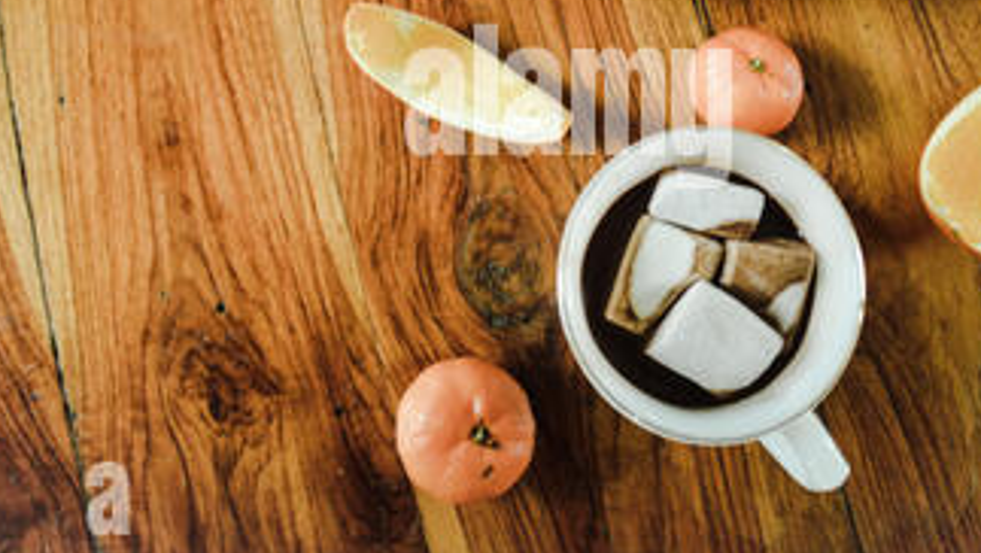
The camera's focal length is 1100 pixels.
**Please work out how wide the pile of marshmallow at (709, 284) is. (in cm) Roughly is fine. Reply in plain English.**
From the image, the width of the pile of marshmallow at (709, 284) is estimated at 6 cm.

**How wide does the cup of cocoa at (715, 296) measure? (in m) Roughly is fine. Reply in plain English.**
Measured across, the cup of cocoa at (715, 296) comes to 0.09 m.

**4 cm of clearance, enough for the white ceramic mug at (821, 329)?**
no

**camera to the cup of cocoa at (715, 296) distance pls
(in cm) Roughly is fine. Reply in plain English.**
The cup of cocoa at (715, 296) is at a depth of 33 cm.

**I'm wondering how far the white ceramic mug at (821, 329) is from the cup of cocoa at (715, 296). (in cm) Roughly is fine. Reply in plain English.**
The Euclidean distance from the cup of cocoa at (715, 296) to the white ceramic mug at (821, 329) measures 3 cm.

